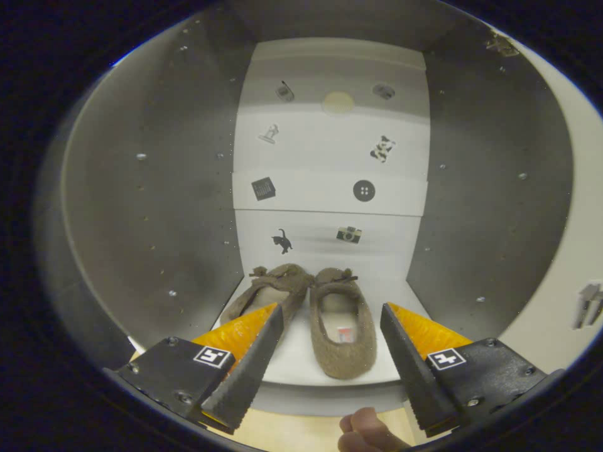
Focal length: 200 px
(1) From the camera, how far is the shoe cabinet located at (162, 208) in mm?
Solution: 169 millimetres
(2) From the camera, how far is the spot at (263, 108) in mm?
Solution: 279 millimetres
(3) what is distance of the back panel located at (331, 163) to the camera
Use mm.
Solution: 303 millimetres
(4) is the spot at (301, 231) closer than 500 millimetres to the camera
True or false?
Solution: true
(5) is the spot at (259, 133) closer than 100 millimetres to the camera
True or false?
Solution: false
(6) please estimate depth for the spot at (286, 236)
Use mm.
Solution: 354 millimetres
